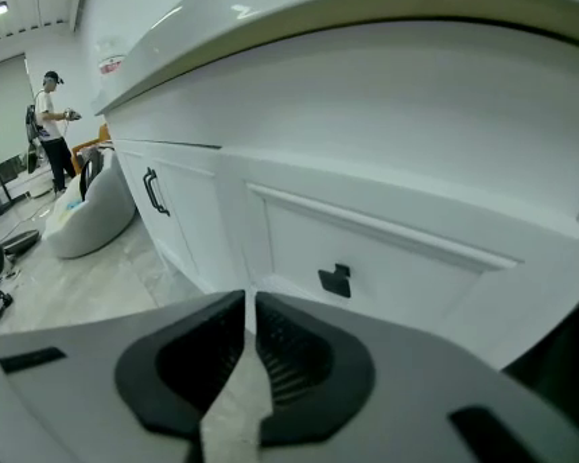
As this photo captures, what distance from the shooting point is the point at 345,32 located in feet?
0.266

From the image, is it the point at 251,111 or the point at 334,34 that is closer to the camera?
the point at 334,34

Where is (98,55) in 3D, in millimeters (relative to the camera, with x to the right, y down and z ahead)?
(-1215, -1120, 652)

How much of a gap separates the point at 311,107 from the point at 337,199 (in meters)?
0.068

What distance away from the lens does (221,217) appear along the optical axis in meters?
0.278

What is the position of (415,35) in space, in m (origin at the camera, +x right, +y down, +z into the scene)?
(0.067, -0.091, 0.066)

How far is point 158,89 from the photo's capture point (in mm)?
197

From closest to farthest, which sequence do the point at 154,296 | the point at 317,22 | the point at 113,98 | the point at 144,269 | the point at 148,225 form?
the point at 317,22, the point at 113,98, the point at 148,225, the point at 154,296, the point at 144,269

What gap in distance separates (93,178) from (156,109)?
1.225 m

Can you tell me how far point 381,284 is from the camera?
0.175 m

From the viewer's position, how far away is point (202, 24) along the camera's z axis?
0.267ft

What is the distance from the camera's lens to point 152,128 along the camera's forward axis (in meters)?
0.262

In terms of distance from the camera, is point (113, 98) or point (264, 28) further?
point (113, 98)

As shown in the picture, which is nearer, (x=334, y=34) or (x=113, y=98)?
(x=334, y=34)

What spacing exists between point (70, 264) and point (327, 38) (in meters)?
1.644

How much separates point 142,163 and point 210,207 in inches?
11.16

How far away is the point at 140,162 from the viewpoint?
1.277ft

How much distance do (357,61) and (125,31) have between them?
6.182 feet

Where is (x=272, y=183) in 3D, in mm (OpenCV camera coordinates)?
(-14, -42, 177)

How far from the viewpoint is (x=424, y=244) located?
0.130 metres

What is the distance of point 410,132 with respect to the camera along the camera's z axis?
9.9cm

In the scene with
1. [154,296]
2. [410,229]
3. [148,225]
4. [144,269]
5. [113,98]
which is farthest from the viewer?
[144,269]

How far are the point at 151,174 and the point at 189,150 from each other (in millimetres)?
220
